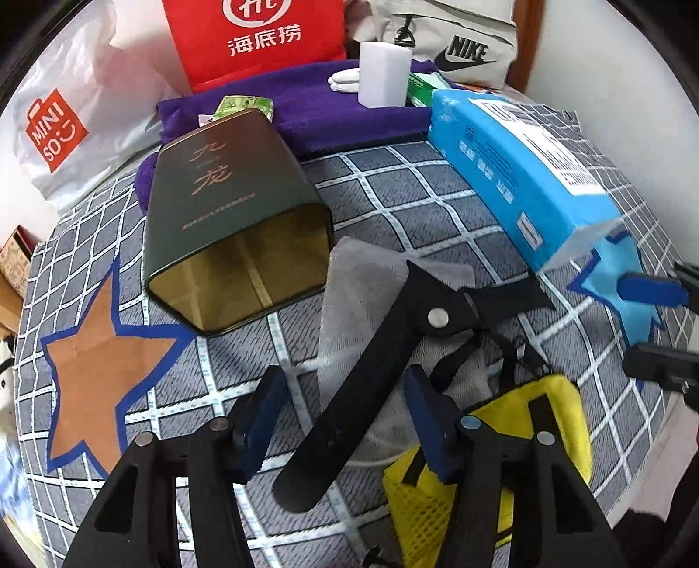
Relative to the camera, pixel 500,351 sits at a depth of 12.3 centimeters.
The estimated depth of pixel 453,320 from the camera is 12.5 centimeters.
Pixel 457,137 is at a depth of 16.2 centimeters.
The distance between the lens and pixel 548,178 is 10.8 centimeters.
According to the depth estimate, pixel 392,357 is 12.1 centimeters from the camera.
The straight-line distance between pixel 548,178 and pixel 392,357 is 13.5 centimeters.
